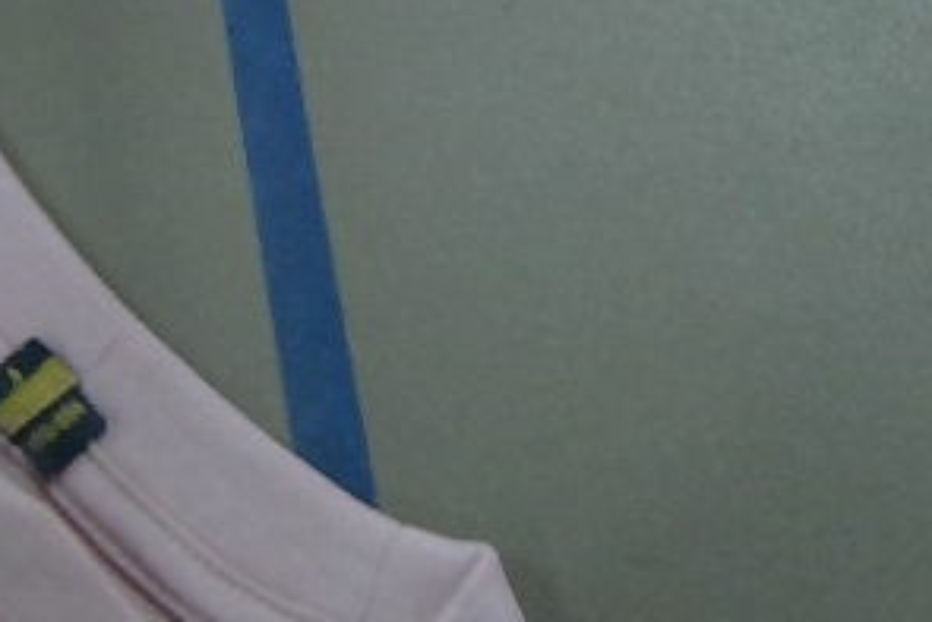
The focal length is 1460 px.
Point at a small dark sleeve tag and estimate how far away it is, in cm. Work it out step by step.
Position in the image: (30, 399)
Edges: (4, 365), (80, 449)
Apparent size = sqrt((80 - 4)^2 + (449 - 365)^2) = 113 px
Physical size: about 1.6 cm
Depth = focal length * physical size / apparent size = 1460 * 1.6 / 113 = 20.7 cm
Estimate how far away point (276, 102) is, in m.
0.22
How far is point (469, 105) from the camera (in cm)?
21.4
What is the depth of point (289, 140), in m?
0.21
